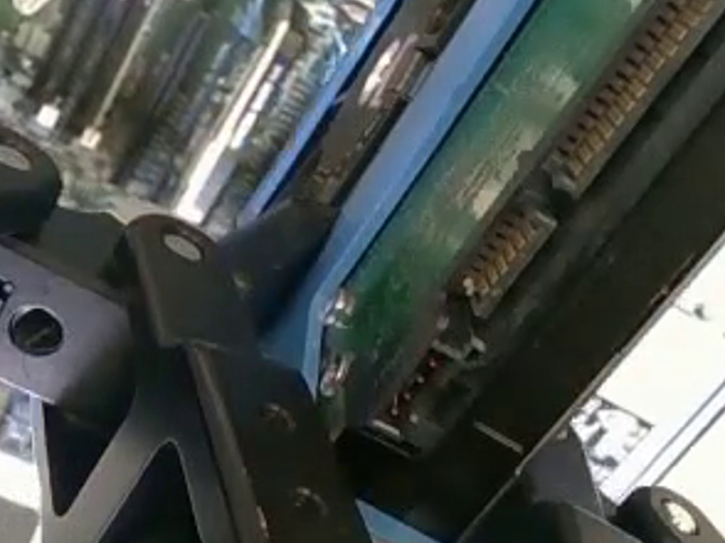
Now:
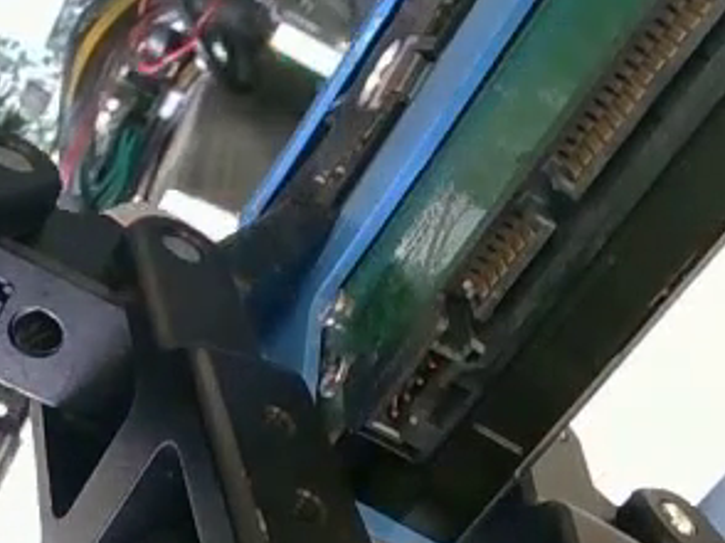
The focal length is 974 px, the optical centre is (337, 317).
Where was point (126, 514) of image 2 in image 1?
on the gripper
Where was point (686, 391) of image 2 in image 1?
out of view
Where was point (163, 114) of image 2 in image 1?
hidden
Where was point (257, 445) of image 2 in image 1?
on the gripper
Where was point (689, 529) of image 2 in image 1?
on the gripper
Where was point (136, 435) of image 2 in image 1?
on the gripper
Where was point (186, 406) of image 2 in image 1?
on the gripper
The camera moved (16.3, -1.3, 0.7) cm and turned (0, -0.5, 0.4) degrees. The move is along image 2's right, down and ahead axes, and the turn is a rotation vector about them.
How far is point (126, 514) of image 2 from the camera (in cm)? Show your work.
Same point in image 1: it moves with the camera, so can't triangulate
Depth by eye ≈ 8.8 cm
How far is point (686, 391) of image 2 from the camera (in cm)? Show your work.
Same point in image 1: out of view, so can't triangulate
Depth by eye ≈ 53.7 cm
